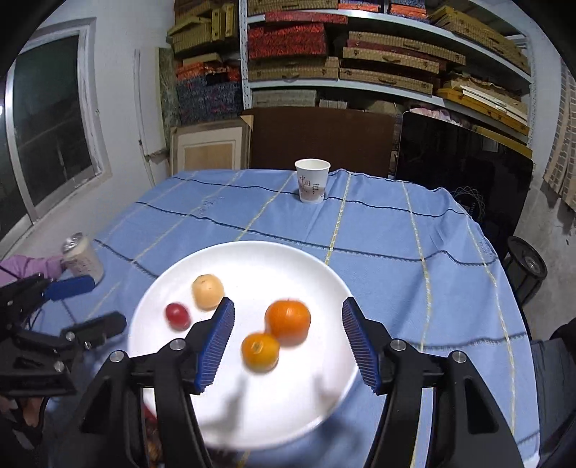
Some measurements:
<question>Determine whether the paper cup or the white plate is closer to the camera.</question>
<answer>white plate</answer>
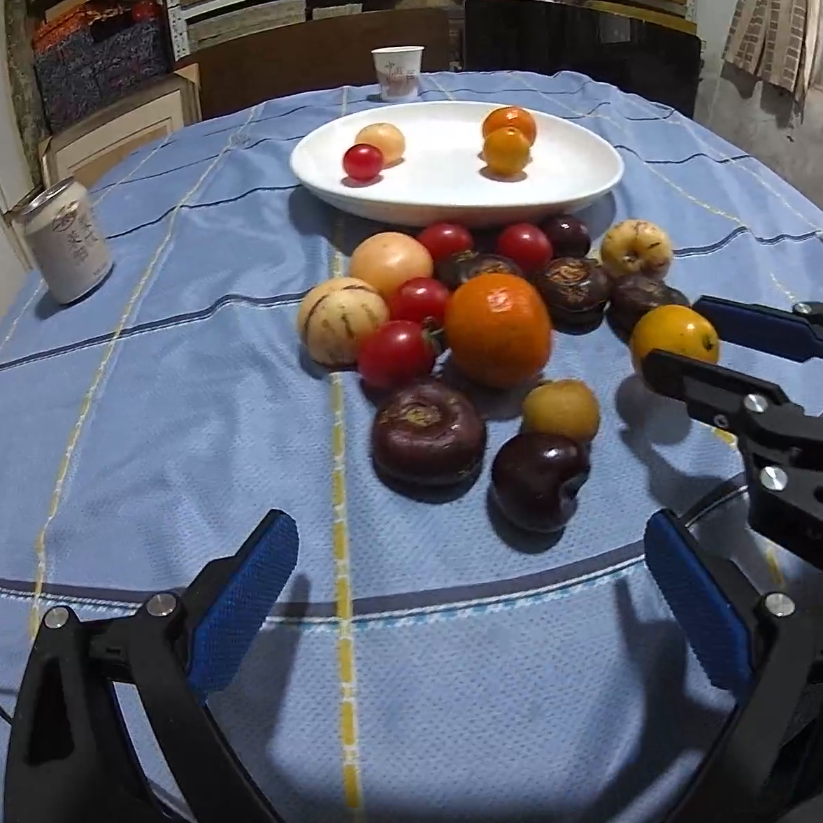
<question>Determine whether the small orange fruit at column 497, row 321 or the white plate is closer to the camera.</question>
<answer>small orange fruit</answer>
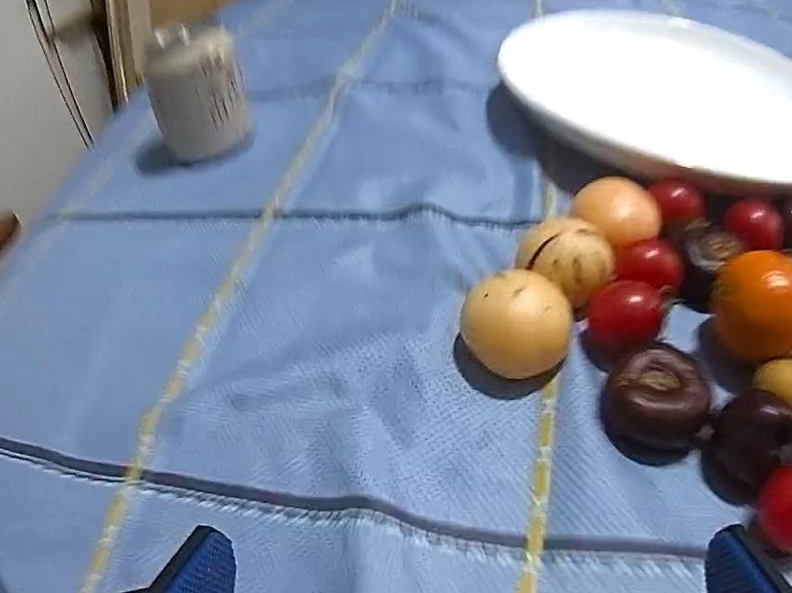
<question>Determine whether the white plate or the pale yellow round fruit at column 515, row 316 is closer to the camera.</question>
<answer>pale yellow round fruit</answer>
